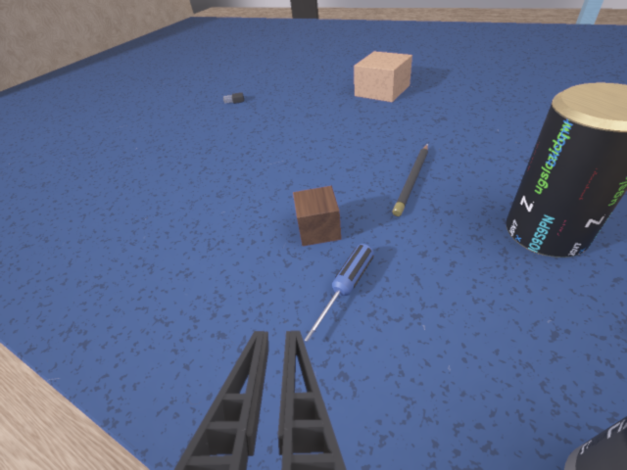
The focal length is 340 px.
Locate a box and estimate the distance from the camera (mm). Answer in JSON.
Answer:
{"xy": [382, 75], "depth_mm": 511}

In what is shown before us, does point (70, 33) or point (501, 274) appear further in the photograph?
point (70, 33)

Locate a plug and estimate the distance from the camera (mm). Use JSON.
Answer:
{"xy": [234, 98], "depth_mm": 582}

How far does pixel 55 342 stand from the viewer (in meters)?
0.282

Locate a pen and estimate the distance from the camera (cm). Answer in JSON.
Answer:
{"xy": [409, 182], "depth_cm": 36.7}

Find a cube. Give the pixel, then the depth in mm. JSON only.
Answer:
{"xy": [317, 215], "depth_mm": 304}

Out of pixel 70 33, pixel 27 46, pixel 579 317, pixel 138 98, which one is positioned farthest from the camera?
pixel 70 33

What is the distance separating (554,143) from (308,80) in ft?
1.588

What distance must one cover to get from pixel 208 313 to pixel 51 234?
23.9 cm

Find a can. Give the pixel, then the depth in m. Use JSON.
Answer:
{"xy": [573, 171], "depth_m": 0.234}

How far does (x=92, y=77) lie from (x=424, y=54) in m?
0.730

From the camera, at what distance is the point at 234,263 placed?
32.3cm

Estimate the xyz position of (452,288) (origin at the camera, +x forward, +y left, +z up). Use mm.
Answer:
(278, -113, -43)

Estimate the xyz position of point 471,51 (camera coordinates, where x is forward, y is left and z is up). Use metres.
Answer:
(0.647, -0.299, 0.348)

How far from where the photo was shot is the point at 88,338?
0.922 ft

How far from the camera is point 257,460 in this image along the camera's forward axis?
206 millimetres

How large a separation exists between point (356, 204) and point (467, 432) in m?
0.226

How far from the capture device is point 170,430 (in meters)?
0.223

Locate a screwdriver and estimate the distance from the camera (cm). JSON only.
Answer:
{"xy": [348, 277], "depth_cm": 27.6}

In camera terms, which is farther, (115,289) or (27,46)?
(27,46)

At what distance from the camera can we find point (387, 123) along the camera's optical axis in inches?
19.01

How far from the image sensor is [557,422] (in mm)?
204

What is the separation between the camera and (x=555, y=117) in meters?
0.232
